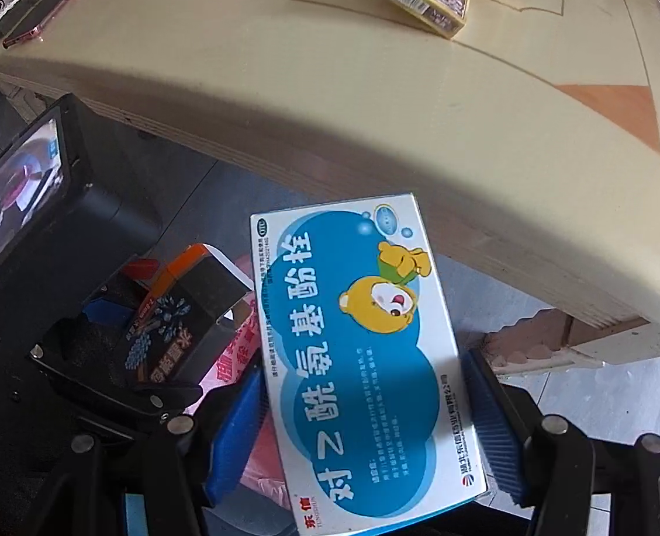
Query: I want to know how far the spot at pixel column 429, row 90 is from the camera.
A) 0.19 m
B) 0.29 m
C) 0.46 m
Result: A) 0.19 m
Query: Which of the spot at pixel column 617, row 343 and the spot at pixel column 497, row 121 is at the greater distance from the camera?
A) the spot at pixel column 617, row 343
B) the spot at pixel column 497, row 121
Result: A) the spot at pixel column 617, row 343
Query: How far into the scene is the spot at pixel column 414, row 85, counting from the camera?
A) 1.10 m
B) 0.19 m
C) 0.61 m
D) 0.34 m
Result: B) 0.19 m
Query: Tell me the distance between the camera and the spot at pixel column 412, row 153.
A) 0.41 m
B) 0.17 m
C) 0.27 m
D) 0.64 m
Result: B) 0.17 m
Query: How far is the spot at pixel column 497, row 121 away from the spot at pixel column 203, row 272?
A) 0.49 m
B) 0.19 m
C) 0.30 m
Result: B) 0.19 m
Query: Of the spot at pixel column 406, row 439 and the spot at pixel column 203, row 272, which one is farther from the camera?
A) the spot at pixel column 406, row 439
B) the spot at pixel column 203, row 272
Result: B) the spot at pixel column 203, row 272
